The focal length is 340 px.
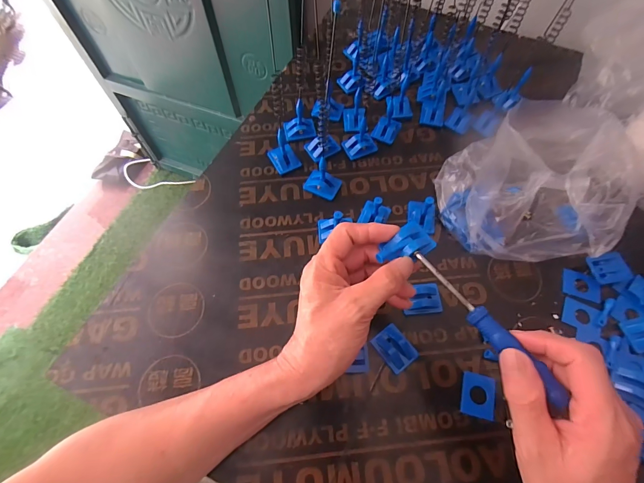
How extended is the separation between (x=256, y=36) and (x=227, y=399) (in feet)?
2.583

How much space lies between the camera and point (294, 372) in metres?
0.270

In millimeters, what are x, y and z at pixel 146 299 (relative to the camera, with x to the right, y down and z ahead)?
(-203, 67, 389)

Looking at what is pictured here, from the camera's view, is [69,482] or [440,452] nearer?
[69,482]

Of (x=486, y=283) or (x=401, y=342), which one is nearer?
(x=401, y=342)

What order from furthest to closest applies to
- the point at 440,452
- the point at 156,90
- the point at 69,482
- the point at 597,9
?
the point at 156,90, the point at 597,9, the point at 440,452, the point at 69,482

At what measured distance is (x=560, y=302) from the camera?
389 mm

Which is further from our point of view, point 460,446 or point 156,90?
point 156,90

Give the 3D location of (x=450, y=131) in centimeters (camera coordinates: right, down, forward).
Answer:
(19.5, -16.6, 50.8)

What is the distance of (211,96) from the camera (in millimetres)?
976

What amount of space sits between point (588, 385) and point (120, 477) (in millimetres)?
347

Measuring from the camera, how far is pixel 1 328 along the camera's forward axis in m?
1.210

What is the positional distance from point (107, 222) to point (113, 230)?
110 mm

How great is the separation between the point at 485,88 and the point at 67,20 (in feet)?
3.685

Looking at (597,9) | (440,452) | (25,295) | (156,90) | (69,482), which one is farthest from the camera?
(25,295)

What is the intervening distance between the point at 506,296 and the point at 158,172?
145.5 cm

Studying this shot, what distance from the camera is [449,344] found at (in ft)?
1.218

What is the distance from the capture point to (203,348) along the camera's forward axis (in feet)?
1.196

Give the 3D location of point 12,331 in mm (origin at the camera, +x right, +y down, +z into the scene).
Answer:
(-1055, 306, 1147)

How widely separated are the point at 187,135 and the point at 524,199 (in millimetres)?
1180

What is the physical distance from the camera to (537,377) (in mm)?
244

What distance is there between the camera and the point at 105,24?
91.6cm

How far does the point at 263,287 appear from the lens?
396 mm
